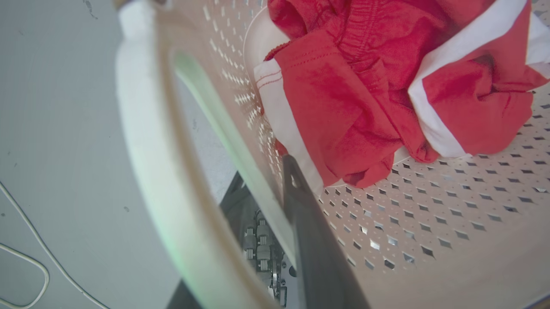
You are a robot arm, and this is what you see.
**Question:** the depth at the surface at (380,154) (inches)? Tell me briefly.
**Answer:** The estimated depth of the surface at (380,154) from the camera is 7.7in.

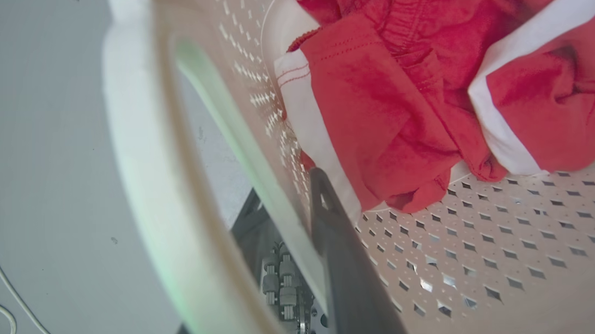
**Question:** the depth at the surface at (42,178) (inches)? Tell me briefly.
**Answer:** The estimated depth of the surface at (42,178) from the camera is 17.1in.

